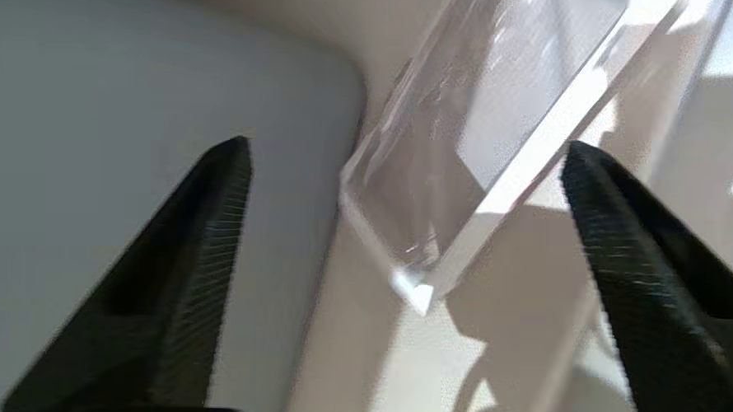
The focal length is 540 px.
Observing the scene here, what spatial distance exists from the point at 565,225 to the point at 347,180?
11.5 centimetres

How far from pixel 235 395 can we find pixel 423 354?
94 millimetres

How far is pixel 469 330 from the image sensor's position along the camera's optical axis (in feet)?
0.784

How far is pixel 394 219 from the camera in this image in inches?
10.49

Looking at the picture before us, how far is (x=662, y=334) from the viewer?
0.278 ft

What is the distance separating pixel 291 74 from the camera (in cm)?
24.0

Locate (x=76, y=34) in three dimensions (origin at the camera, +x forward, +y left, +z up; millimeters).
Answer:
(173, 95, 57)

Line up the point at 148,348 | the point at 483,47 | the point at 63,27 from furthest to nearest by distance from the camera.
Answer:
the point at 483,47 → the point at 63,27 → the point at 148,348

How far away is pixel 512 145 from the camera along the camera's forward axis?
0.223 m

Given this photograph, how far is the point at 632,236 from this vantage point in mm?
95

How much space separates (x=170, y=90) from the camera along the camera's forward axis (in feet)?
0.646

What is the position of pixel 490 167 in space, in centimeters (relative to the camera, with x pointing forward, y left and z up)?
(22.9, -5.3, 1.7)

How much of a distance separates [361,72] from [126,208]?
14.3 cm

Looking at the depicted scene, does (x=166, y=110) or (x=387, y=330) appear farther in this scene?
(x=387, y=330)

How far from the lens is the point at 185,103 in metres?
0.202

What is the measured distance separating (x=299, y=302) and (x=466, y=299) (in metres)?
0.088

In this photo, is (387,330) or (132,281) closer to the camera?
(132,281)

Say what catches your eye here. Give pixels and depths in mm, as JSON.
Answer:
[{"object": "packet", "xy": [484, 123], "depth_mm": 230}]
